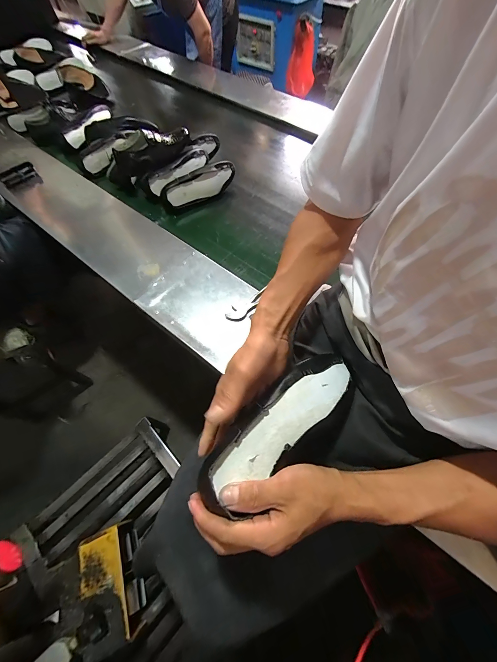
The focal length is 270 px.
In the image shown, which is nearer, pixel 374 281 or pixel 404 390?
pixel 374 281

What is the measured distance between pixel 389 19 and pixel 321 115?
124.0cm

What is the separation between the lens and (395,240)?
0.233m

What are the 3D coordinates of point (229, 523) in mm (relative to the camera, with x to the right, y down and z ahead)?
(-16, 184, 278)

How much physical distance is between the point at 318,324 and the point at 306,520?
0.859 ft

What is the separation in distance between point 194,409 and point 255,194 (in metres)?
0.918

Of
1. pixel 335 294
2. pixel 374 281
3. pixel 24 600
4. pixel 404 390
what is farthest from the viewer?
pixel 24 600

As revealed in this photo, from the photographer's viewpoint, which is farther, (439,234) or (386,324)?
(386,324)

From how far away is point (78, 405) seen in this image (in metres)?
1.306

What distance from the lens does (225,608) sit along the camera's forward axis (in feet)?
1.268

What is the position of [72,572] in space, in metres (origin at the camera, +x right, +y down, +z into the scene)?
(-0.428, 0.590, 0.753)

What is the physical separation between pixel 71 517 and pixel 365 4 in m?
2.369

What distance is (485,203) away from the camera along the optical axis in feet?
0.539

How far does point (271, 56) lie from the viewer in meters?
1.921

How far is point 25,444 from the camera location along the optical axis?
121.7cm

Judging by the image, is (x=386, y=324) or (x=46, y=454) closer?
(x=386, y=324)

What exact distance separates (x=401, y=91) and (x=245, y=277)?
21.96 inches

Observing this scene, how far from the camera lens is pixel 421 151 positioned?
19.1cm

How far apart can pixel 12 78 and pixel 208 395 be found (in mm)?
1664

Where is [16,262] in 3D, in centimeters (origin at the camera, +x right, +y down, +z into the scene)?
(-75.8, -23.5, 93.1)

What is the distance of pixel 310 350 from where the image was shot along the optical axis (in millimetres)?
438

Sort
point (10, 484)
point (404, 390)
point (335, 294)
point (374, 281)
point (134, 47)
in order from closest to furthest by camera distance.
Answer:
point (374, 281), point (404, 390), point (335, 294), point (10, 484), point (134, 47)

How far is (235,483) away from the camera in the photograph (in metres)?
0.290
